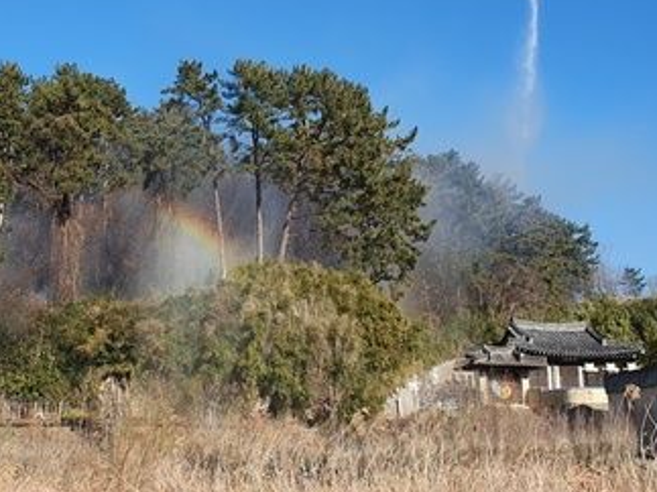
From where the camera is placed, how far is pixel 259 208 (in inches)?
1869

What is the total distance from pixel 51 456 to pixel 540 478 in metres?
8.32

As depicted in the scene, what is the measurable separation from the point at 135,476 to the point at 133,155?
37372 mm

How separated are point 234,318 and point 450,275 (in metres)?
39.5

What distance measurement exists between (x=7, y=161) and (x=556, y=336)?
26.9 meters

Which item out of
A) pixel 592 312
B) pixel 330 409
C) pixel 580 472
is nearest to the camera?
pixel 580 472

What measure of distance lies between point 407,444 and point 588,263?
5400 centimetres

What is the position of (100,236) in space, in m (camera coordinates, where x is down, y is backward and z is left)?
(-0.43, -50.06, 10.88)

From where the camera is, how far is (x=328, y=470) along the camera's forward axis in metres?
11.5

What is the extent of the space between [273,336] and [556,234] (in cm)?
4326

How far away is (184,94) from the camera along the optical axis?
49.8 meters

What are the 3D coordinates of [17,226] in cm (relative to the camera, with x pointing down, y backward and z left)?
(-88, -4796, 1430)

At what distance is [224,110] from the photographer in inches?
1921

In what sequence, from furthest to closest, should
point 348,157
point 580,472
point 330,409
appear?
point 348,157 > point 330,409 > point 580,472

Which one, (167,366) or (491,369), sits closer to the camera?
(167,366)

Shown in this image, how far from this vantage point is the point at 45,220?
47.6m

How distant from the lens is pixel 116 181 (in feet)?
156

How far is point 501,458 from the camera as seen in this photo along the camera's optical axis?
995 centimetres

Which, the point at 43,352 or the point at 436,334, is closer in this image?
the point at 43,352

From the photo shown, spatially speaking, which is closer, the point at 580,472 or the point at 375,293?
the point at 580,472

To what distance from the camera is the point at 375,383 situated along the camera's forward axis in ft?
81.4

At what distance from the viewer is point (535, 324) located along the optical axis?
175 ft

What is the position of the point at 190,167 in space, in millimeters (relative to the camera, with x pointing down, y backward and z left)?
(-3673, -49244, 6493)
